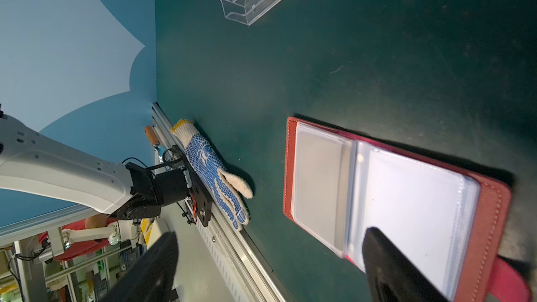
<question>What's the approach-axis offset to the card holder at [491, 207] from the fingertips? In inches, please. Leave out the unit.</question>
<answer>1.1</answer>
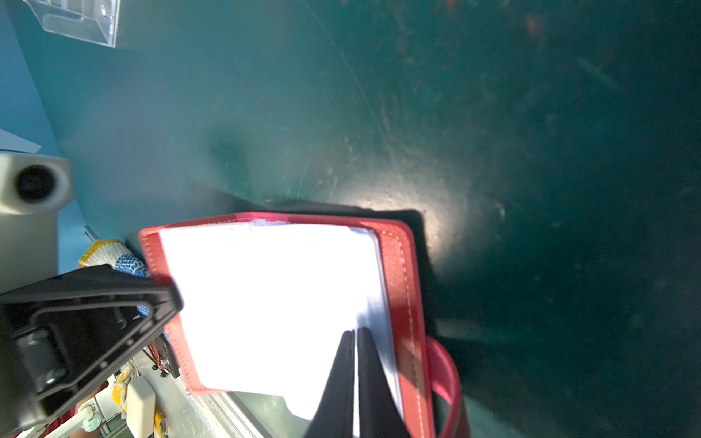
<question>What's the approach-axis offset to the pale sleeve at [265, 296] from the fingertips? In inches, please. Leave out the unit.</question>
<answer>1.0</answer>
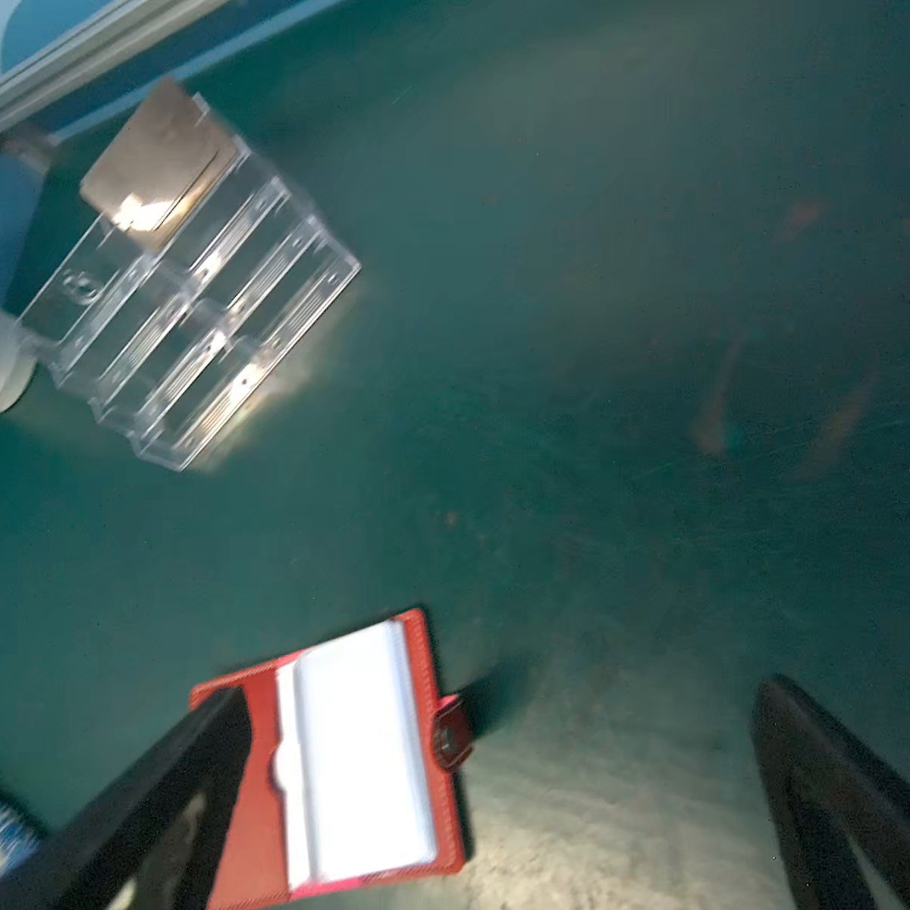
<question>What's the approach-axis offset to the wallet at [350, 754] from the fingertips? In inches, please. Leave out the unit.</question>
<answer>3.9</answer>
